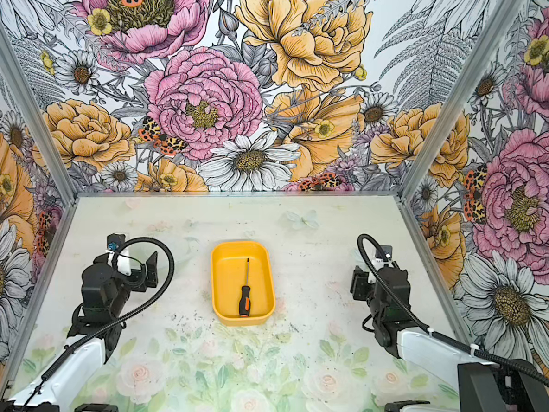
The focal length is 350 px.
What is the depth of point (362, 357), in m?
0.880
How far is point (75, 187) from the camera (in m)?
1.260
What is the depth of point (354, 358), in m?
0.878
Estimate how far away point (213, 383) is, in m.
0.839
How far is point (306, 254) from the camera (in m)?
1.083
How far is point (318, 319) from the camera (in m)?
0.941
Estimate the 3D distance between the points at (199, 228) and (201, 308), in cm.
28.7
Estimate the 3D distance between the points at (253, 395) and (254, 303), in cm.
23.1
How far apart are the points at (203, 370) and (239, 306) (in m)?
0.187
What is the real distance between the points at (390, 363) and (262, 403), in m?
0.335
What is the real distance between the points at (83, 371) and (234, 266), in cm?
56.2
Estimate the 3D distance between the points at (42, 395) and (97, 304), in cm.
20.2
